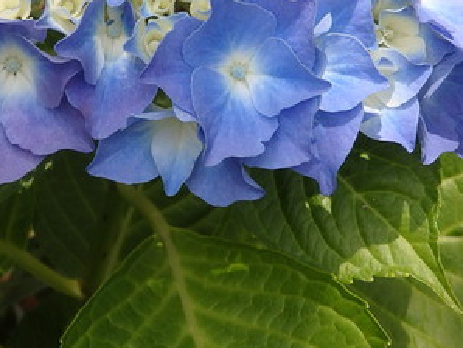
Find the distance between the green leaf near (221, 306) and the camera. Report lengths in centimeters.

about 61.7 centimetres

